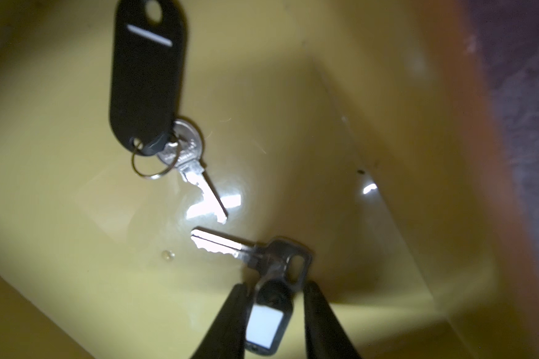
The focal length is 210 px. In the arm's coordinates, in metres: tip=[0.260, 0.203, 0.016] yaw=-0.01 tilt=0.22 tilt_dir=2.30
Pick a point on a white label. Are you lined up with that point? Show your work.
White label: at (262, 325)
Going straight down, the gripper lands at: (273, 296)
Gap right in the image ≈ -0.005 m
Gap up in the image ≈ -0.014 m
Image right, in the arm's axes = (cos(yaw), sin(yaw)) = (cos(-0.01), sin(-0.01)) = (1.000, -0.010)
Image up, in the arm's axes = (-sin(yaw), cos(yaw)) = (0.010, 1.000)
Move = gap right × image right + gap up × image up = -0.005 × (1.000, -0.010) + (-0.014) × (0.010, 1.000) = (-0.005, -0.014) m
New position = tip + move = (0.260, 0.203) + (-0.005, -0.014) = (0.255, 0.189) m
Length of the move = √((-0.005)² + (-0.014)²) = 0.015 m
Lined up (within 0.02 m)? 0.015 < 0.02, so yes
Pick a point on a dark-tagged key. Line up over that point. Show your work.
Dark-tagged key: at (149, 44)
Going straight down, the gripper lands at: (273, 296)
Gap right in the image ≈ -0.038 m
Gap up in the image ≈ 0.095 m
Image right, in the arm's axes = (cos(yaw), sin(yaw)) = (cos(-0.01), sin(-0.01)) = (1.000, -0.010)
Image up, in the arm's axes = (-sin(yaw), cos(yaw)) = (0.010, 1.000)
Move = gap right × image right + gap up × image up = -0.038 × (1.000, -0.010) + 0.095 × (0.010, 1.000) = (-0.037, 0.095) m
New position = tip + move = (0.260, 0.203) + (-0.037, 0.095) = (0.223, 0.298) m
Length of the move = √((-0.037)² + 0.095²) = 0.102 m
Lined up already (within 0.02 m)? 0.102 ≥ 0.02, so no
